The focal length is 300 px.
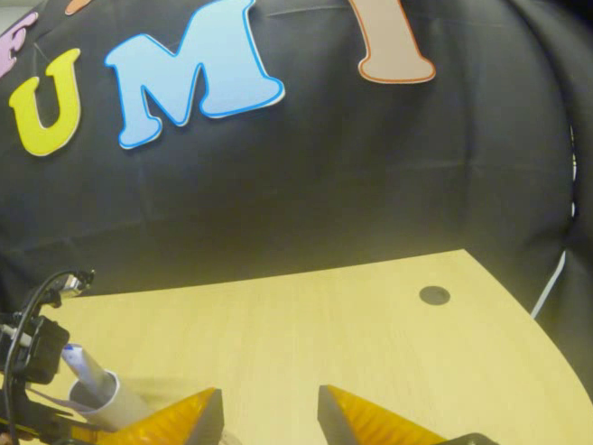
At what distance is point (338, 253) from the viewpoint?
0.597 m

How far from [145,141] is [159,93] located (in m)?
0.119

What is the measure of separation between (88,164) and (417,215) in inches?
29.46

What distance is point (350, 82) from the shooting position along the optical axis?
0.453m

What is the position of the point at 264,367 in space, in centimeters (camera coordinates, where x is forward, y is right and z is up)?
(36.1, -4.3, -23.2)

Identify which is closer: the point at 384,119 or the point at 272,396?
the point at 272,396

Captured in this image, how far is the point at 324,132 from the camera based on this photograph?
49.5 centimetres

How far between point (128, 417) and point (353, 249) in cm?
52.0

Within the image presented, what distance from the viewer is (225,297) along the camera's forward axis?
0.568 m

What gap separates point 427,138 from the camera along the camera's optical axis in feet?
1.614

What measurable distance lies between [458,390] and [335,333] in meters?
0.216

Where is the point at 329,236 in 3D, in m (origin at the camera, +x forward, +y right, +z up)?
(0.581, 0.068, -0.030)

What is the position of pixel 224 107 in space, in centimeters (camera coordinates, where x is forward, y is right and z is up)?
(47.6, -12.2, 23.9)

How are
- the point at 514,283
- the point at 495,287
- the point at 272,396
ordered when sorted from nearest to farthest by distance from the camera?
the point at 272,396 → the point at 495,287 → the point at 514,283

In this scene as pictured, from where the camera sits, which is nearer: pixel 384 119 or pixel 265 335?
pixel 265 335

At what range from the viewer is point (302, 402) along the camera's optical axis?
0.291m

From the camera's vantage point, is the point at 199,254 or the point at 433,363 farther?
the point at 199,254

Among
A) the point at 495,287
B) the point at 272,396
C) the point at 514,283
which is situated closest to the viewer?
the point at 272,396

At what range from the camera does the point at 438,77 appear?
0.438m

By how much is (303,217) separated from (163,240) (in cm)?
31.8

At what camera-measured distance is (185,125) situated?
50.1cm

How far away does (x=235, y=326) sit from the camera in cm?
46.7

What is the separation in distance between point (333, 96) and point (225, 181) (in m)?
0.271
